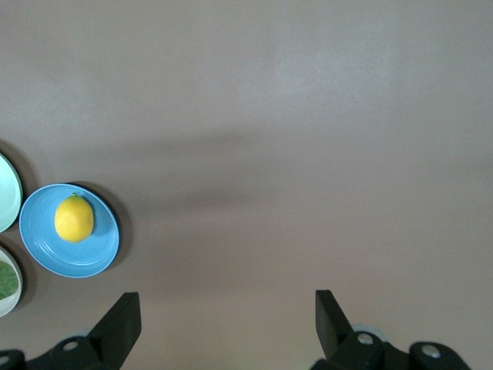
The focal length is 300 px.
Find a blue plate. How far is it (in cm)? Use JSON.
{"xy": [85, 258], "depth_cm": 60.5}
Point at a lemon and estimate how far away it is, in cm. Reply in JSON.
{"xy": [74, 217], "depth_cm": 53.4}
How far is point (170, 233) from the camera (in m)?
0.599
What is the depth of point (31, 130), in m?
0.560
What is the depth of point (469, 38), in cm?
48.6
